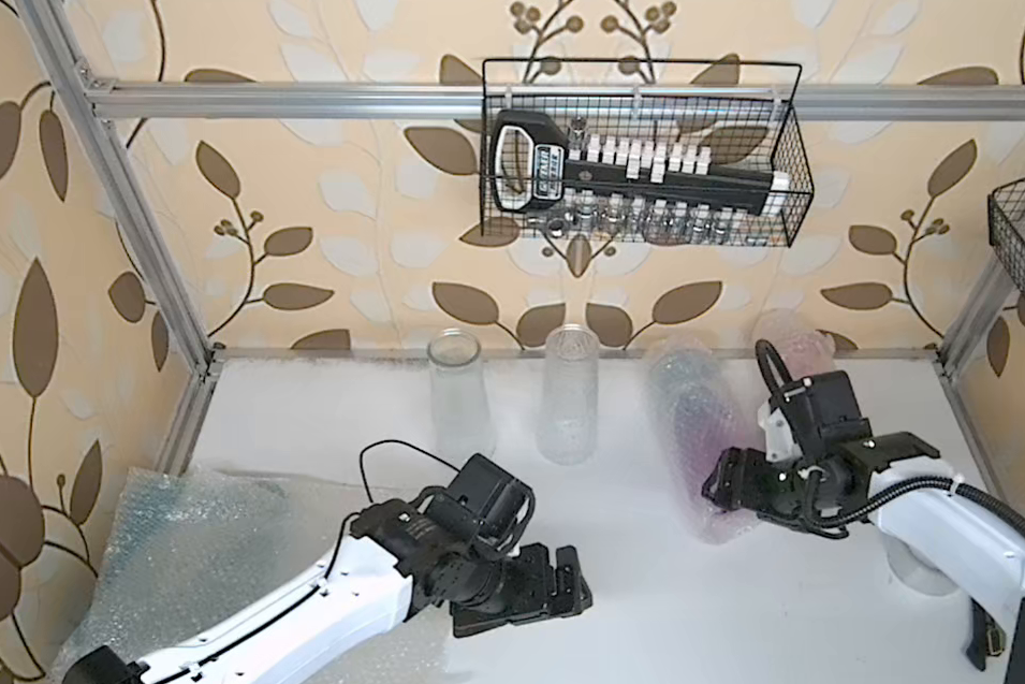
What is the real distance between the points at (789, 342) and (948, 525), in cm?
58.7
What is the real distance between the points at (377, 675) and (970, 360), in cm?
100.6
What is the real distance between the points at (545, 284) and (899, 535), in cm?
67.1
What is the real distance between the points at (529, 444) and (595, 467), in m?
0.098
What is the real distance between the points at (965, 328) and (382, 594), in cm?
103.8
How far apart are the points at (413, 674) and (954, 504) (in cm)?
58.7
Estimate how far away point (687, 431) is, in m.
1.033
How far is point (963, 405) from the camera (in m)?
1.225
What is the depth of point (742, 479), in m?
0.826
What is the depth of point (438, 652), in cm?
91.6
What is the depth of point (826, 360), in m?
1.128
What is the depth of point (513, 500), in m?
0.664
